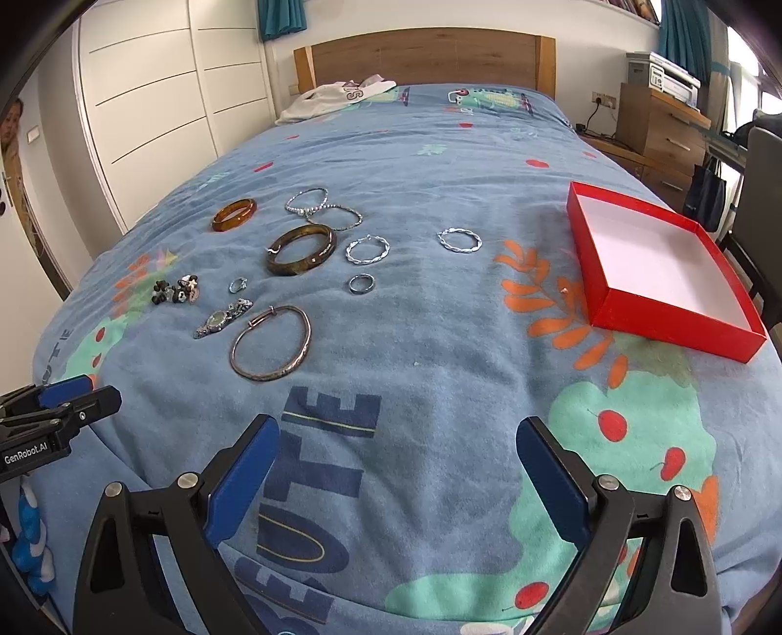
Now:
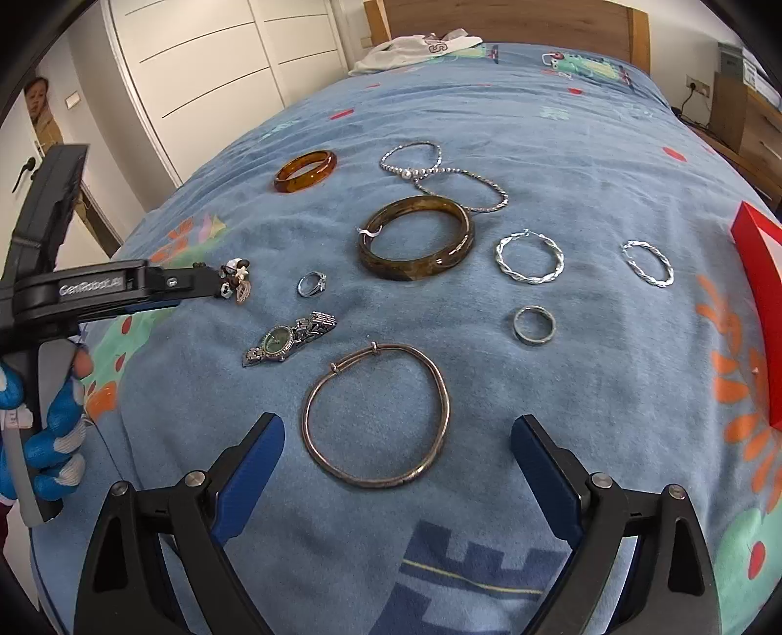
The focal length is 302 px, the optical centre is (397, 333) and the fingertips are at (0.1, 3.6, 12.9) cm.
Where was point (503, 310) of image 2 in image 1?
[344, 279]
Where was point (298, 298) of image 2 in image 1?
[229, 294]
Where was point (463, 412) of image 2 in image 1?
[317, 331]
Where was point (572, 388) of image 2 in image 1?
[380, 309]
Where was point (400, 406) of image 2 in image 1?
[285, 335]
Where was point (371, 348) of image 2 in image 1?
[270, 310]
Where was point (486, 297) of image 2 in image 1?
[335, 273]
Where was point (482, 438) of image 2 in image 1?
[327, 341]
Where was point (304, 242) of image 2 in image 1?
[233, 261]
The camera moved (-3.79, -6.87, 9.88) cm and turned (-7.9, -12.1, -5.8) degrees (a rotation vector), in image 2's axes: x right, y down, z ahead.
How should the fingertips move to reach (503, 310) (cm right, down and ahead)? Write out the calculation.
Same point in image 1: (344, 279)
Lens distortion: too large to triangulate
Estimated depth ~ 14.1 cm
Right of the camera ~ 5.1 cm
Down from the camera ~ -1.1 cm
From the fingertips = (right, down, depth) - fingertips = (5.1, -1.1, 14.1) - (0.1, 3.6, 12.9) = (5.0, -4.7, 1.2) cm
If I closed now, would that point be between the fingertips? no
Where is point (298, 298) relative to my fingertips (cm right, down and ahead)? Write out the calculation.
Same point in image 1: (229, 294)
Lens distortion: too large to triangulate
Estimated depth ~ 18.4 cm
Right of the camera ~ -6.3 cm
Down from the camera ~ -2.2 cm
From the fingertips = (right, down, depth) - fingertips = (-6.3, -2.2, 18.4) - (0.1, 3.6, 12.9) = (-6.4, -5.8, 5.5) cm
If I closed now, would that point be between the fingertips? no
